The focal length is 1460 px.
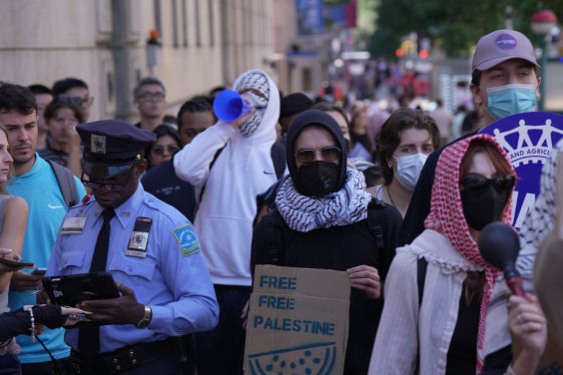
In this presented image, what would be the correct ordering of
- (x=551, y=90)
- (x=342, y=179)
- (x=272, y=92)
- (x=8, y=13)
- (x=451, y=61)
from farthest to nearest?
(x=451, y=61)
(x=551, y=90)
(x=8, y=13)
(x=272, y=92)
(x=342, y=179)

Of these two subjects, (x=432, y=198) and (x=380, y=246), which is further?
(x=380, y=246)

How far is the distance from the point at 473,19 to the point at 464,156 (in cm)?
1892

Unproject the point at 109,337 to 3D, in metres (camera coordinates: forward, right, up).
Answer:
(5.40, -0.64, -0.56)

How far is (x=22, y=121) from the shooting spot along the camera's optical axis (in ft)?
21.9

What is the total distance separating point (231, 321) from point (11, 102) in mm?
1877

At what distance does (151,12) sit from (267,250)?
14703 mm

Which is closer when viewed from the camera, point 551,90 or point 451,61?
point 551,90

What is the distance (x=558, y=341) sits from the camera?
11.7 feet

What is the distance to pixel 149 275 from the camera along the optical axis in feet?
17.9

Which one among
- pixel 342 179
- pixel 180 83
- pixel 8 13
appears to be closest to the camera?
pixel 342 179

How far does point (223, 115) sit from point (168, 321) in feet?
9.24

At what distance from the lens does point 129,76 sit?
690 inches

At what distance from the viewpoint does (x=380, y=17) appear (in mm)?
70183

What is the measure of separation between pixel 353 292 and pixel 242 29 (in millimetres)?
31107

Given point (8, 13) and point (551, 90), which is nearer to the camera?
point (8, 13)

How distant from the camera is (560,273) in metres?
3.22

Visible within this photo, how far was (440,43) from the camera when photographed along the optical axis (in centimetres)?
6472

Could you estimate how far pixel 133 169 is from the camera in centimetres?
553

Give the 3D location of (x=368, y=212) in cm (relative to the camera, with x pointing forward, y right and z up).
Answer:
(574, 34, -10)

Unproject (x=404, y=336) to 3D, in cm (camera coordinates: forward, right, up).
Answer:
(457, 39, -47)

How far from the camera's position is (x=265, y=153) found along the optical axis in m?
8.13

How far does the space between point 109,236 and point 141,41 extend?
44.6 ft
